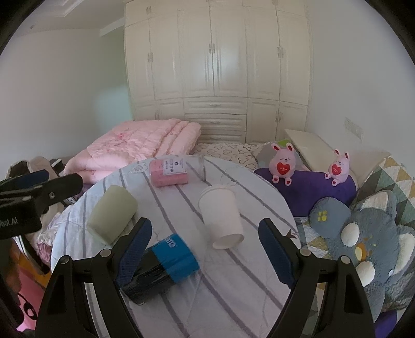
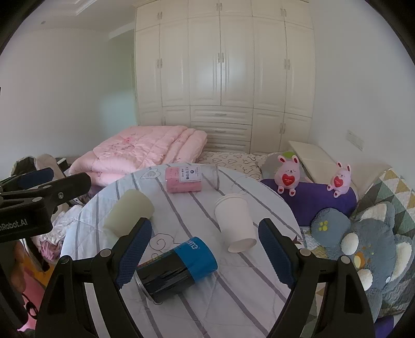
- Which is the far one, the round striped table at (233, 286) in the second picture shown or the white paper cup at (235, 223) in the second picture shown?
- Of the round striped table at (233, 286) in the second picture shown and the white paper cup at (235, 223) in the second picture shown, the more distant from the viewpoint is the white paper cup.
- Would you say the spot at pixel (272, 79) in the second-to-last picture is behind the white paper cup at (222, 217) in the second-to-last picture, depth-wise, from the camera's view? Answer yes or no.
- Yes.
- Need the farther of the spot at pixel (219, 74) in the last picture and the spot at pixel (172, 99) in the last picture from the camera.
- Of the two, the spot at pixel (219, 74) in the last picture and the spot at pixel (172, 99) in the last picture, the farther is the spot at pixel (172, 99) in the last picture.
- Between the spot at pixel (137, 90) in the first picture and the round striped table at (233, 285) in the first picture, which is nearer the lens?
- Between the round striped table at (233, 285) in the first picture and the spot at pixel (137, 90) in the first picture, the one that comes first in depth is the round striped table at (233, 285) in the first picture.
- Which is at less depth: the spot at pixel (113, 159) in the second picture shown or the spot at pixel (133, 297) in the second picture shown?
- Of the spot at pixel (113, 159) in the second picture shown and the spot at pixel (133, 297) in the second picture shown, the one in front from the camera's view is the spot at pixel (133, 297) in the second picture shown.
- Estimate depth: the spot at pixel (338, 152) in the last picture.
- Relative to the camera, the spot at pixel (338, 152) in the last picture sits at a depth of 1.04 m.
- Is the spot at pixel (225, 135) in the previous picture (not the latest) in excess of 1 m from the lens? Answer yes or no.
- Yes.
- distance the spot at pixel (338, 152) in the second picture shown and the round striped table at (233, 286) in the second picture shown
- The actual distance between the spot at pixel (338, 152) in the second picture shown and the round striped table at (233, 286) in the second picture shown is close to 1.47 m.
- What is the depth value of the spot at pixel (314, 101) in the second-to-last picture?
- The distance from the camera to the spot at pixel (314, 101) in the second-to-last picture is 1.33 m.
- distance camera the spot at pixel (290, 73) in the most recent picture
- From where the picture was taken, the spot at pixel (290, 73) in the most recent picture is about 1.37 m away.
